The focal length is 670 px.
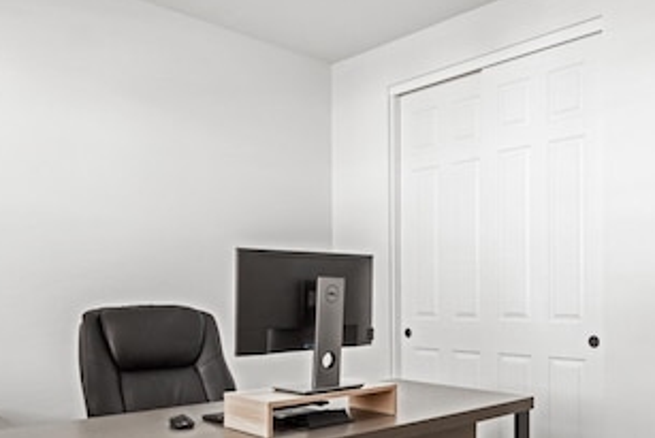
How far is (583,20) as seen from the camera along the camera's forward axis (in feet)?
10.8

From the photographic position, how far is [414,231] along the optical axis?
4205 mm

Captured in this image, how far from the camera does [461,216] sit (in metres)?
3.91

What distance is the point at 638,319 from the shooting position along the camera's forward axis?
2884 millimetres

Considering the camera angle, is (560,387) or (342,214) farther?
(342,214)

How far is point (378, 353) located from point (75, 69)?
2.37 metres

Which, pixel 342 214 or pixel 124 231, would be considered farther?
pixel 342 214

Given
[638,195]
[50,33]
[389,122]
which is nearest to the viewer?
[638,195]

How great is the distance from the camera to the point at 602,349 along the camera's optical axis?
10.1 feet

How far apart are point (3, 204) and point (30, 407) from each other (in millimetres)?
981

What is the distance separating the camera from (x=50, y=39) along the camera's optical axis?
12.1 ft

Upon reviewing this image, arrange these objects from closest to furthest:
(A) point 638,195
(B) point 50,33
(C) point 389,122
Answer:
(A) point 638,195 < (B) point 50,33 < (C) point 389,122

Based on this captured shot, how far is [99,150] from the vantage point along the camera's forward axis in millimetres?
3770

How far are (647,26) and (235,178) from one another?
2481 mm

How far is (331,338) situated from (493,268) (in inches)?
71.6

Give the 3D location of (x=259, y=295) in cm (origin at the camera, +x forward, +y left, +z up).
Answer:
(202, 19, -23)

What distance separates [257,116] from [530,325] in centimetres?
217

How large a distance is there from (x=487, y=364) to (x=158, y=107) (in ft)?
7.71

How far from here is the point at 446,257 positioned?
3.98 metres

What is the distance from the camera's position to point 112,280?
374 cm

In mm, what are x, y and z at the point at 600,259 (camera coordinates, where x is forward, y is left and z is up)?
(3131, -1353, -197)

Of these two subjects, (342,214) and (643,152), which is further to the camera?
(342,214)

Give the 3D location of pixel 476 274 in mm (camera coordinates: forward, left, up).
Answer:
(3778, -877, -324)
